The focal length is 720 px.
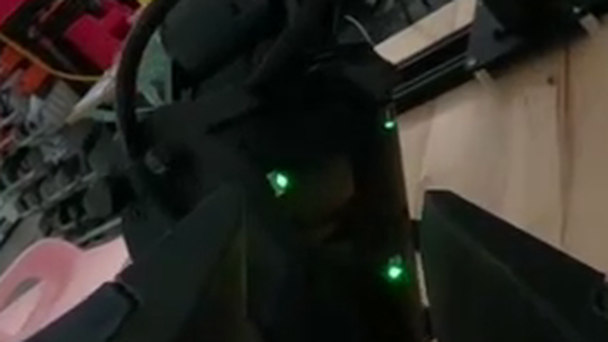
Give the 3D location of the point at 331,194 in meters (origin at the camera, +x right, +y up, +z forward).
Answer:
(0.009, -0.007, 0.247)

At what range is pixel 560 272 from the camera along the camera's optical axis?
0.079 meters

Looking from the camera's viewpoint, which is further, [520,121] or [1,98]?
[1,98]

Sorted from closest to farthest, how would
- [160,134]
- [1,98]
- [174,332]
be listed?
[174,332]
[160,134]
[1,98]

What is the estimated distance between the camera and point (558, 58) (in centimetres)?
62.8

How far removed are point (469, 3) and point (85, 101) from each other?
2.555 m

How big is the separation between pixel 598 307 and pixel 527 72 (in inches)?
24.04

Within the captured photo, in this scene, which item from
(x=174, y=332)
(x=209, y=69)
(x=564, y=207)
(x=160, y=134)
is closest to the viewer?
(x=174, y=332)

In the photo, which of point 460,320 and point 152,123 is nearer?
point 460,320

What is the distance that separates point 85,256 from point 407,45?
0.476 m

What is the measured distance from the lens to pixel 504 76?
2.198ft

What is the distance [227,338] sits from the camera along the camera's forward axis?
0.087 m

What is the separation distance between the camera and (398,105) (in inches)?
30.00

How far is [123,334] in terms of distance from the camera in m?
0.064

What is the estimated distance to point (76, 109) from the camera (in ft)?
10.351

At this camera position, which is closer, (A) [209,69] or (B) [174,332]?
(B) [174,332]

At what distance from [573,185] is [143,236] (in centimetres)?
36.2

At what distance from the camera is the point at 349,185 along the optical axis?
0.261m

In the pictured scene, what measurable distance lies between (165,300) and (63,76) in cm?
325.2

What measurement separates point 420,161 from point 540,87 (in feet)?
0.414

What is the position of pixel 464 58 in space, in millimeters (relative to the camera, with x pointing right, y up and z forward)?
(157, 111, 707)

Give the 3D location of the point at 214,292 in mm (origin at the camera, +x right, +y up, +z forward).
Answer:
(-10, -13, 77)

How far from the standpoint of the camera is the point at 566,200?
0.507 meters
